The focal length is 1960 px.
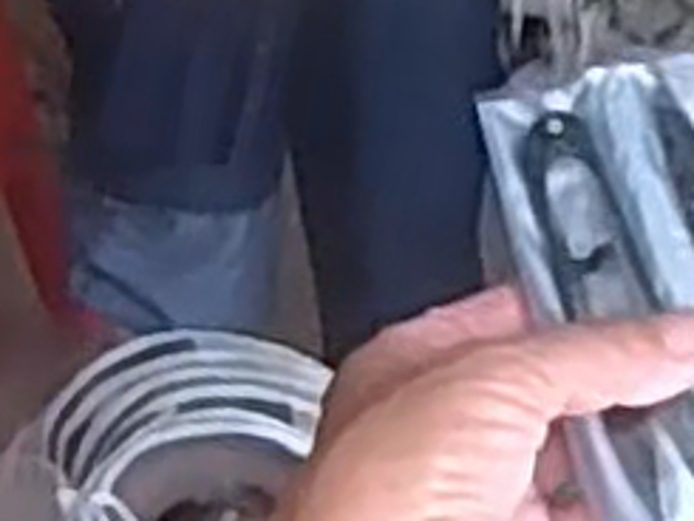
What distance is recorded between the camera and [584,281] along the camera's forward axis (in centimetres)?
48.3

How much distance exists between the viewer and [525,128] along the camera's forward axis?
1.614 feet

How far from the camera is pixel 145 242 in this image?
1.40m

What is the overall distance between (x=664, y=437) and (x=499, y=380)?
0.05m

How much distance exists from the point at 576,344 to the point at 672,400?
0.03 meters

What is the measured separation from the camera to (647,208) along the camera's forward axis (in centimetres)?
48.2

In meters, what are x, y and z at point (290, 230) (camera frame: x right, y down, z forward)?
(-0.041, -0.021, 1.404)

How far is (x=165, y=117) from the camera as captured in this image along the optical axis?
4.364ft

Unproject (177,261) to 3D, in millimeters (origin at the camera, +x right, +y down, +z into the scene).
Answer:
(-122, 1, 1404)

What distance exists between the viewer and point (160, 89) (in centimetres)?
131.4

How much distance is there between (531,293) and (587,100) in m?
0.05

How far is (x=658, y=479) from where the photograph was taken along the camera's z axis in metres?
0.46

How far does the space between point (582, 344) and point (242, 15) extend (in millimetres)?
866

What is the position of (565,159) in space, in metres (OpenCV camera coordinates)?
(0.054, -0.025, 0.490)

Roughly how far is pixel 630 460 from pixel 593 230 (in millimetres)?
58

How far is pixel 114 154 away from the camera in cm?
135.3

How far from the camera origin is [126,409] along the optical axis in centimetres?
107.8
